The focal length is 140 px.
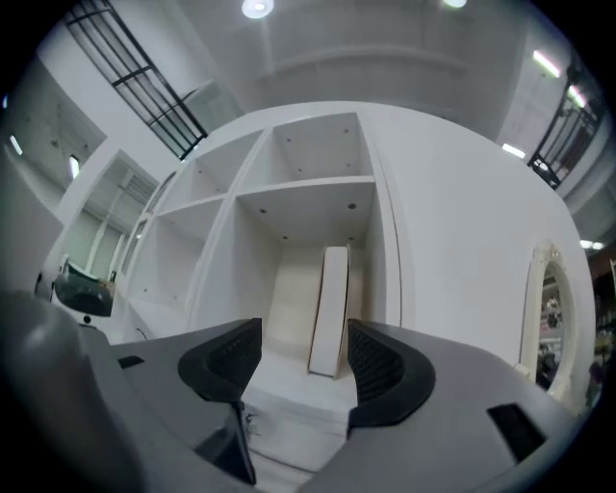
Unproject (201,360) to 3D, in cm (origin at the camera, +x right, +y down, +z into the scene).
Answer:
(-3.9, 4.2, 3.8)

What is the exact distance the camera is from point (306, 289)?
397mm

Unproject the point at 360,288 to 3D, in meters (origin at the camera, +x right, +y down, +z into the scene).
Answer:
(0.140, 0.112, 0.363)

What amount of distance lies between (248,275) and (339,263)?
20.1 centimetres

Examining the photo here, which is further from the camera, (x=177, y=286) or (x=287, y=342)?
(x=177, y=286)

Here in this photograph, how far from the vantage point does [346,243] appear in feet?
1.275

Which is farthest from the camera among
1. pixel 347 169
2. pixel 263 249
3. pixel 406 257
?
pixel 347 169

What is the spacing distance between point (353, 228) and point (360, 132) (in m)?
0.245

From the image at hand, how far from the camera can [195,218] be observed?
0.377 meters

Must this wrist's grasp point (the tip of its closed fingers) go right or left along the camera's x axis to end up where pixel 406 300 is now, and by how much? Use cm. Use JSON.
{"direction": "right", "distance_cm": 10.9}

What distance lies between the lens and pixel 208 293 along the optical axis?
0.210 meters

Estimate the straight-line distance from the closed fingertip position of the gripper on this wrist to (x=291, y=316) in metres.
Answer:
0.305

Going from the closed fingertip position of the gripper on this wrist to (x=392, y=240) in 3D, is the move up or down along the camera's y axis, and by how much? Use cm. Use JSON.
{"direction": "up", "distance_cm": 6.0}

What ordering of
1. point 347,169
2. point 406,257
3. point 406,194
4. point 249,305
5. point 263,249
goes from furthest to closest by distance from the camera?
point 347,169
point 406,194
point 263,249
point 249,305
point 406,257

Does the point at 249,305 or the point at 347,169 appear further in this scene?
the point at 347,169

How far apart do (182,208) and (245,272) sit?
0.281 meters

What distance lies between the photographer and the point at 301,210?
285mm

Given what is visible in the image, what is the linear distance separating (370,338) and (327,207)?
0.234 meters

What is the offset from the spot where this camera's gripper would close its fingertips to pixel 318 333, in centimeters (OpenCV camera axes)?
(2.4, 8.2, 9.8)

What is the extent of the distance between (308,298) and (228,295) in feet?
0.687

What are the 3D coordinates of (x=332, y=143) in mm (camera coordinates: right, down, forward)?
(83, -334, 415)

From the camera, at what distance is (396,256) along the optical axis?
0.147 meters

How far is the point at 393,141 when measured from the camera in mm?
564

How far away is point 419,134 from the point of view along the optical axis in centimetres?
56.4

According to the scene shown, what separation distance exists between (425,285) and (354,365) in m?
0.358

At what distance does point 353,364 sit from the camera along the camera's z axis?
7.9cm

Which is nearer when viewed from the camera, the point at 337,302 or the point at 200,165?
the point at 337,302
